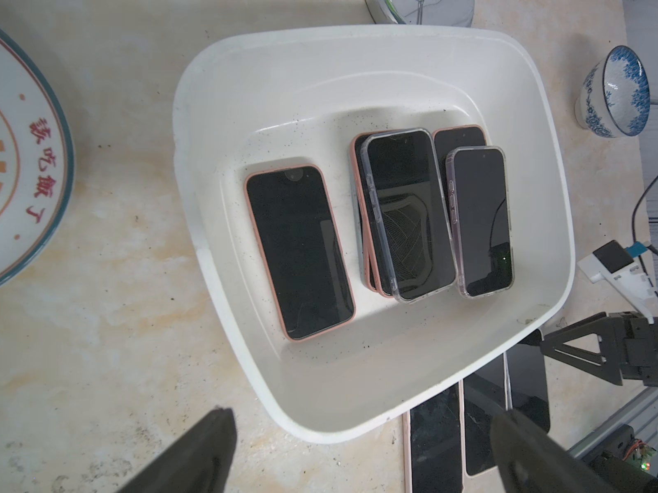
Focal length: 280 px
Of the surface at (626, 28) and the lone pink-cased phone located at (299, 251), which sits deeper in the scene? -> the surface at (626, 28)
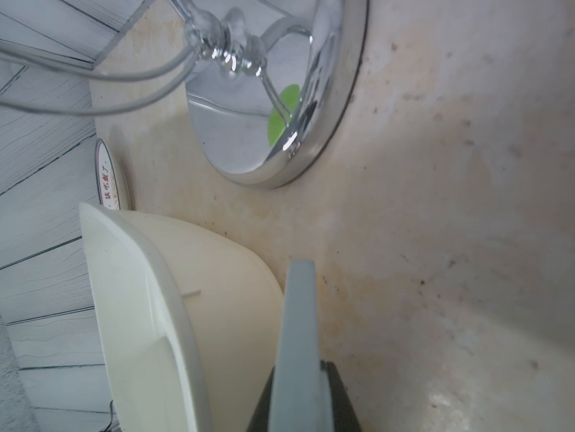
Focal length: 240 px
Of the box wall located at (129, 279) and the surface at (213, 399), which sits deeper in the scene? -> the box wall located at (129, 279)
